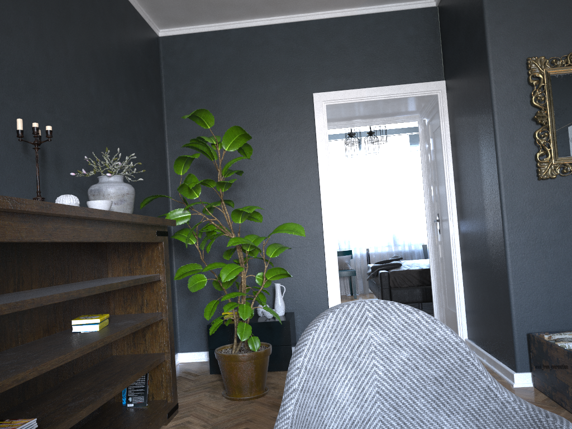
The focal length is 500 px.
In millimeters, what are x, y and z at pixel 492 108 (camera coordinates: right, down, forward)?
(1308, -725, 3139)

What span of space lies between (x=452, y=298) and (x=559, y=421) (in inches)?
152

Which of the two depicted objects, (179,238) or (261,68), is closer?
(179,238)

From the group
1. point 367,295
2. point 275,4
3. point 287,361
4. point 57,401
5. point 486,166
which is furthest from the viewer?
point 367,295

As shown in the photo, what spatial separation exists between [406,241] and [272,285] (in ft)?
16.1

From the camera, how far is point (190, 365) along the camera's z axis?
4218mm

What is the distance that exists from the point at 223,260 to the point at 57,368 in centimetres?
209

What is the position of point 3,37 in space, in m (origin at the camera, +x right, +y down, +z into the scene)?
(-1.29, -0.84, 2.26)

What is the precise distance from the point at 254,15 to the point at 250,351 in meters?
2.90

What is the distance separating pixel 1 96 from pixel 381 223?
283 inches

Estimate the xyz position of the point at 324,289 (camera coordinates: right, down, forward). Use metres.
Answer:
(0.34, 0.58, 4.31)

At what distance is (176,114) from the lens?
4.49 meters

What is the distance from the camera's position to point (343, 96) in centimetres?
432

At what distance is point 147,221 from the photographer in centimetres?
261

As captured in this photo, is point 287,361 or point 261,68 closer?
point 287,361

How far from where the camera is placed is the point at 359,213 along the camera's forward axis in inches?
346

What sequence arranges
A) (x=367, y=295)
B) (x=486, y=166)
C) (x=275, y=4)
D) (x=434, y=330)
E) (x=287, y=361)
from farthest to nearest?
(x=367, y=295)
(x=275, y=4)
(x=287, y=361)
(x=486, y=166)
(x=434, y=330)

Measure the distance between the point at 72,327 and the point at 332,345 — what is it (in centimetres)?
188

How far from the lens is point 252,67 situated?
4.45 m

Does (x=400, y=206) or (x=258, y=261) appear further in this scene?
(x=400, y=206)

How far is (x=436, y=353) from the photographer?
119 cm

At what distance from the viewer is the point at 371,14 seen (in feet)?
14.3

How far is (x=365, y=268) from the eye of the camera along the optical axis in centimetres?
877
